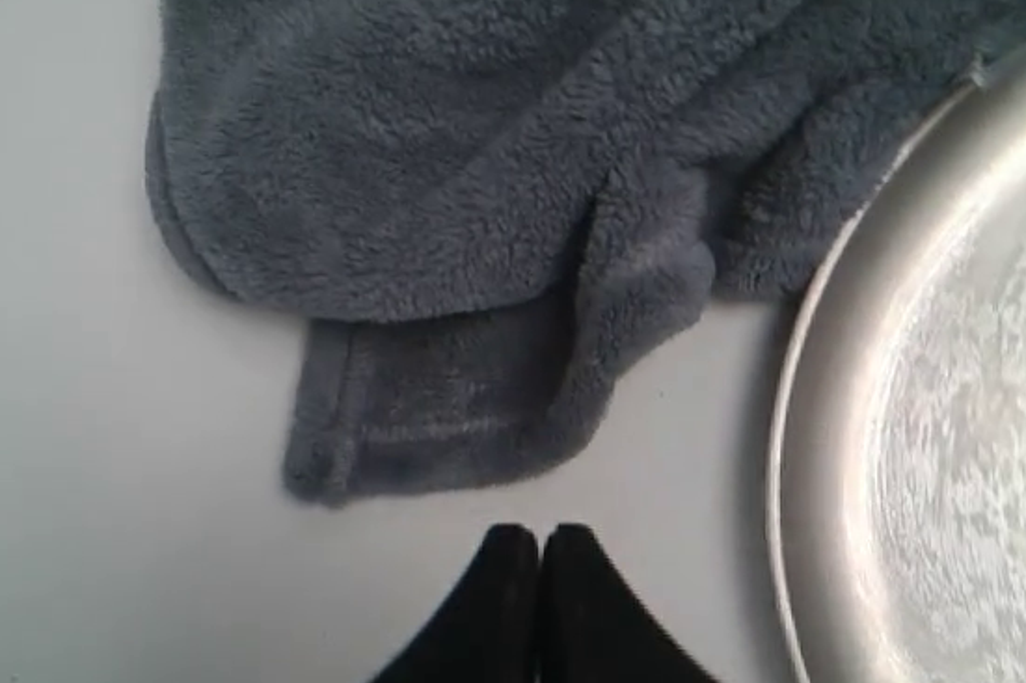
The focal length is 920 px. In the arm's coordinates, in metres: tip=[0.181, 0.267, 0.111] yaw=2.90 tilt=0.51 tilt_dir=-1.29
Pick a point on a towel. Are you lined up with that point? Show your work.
Towel: at (501, 179)
Where the gripper would land: (651, 552)
Offset right in the picture ≈ -0.028 m
Offset up in the picture ≈ 0.085 m
Picture right, in the arm's axes = (cos(yaw), sin(yaw)) = (cos(2.90), sin(2.90)) = (-0.971, 0.239)
Picture up, in the arm's axes = (-sin(yaw), cos(yaw)) = (-0.239, -0.971)
Move = offset right × picture right + offset up × picture up = -0.028 × (-0.971, 0.239) + 0.085 × (-0.239, -0.971) = (0.007, -0.089) m
Target = tip + move = (0.181, 0.267) + (0.007, -0.089) = (0.188, 0.178) m
Distance to move = √(0.007² + (-0.089)²) = 0.089 m
Lined up (within 0.02 m)? 0.089 ≥ 0.02, so no
